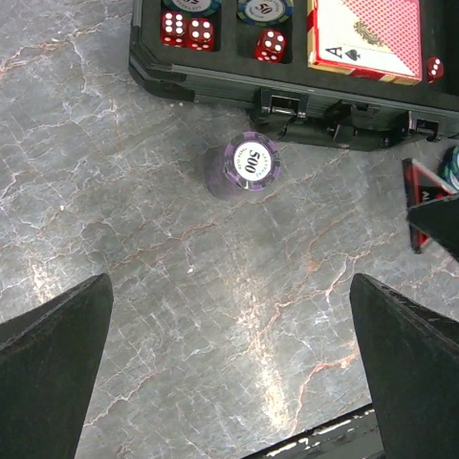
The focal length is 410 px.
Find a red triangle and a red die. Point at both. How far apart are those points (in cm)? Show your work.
Red triangle: pixel (425, 185), depth ≈ 37.6 cm
Red die: pixel (270, 48), depth ≈ 28.9 cm
Difference across the image ≈ 17.2 cm
Depth difference = 37.6 - 28.9 = 8.7 cm
Total distance = √(difference across the image² + depth difference²) = √(17.2² + 8.7²) = 19.3 cm
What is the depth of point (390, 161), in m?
0.385
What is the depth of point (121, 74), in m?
0.317
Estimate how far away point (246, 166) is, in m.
0.274
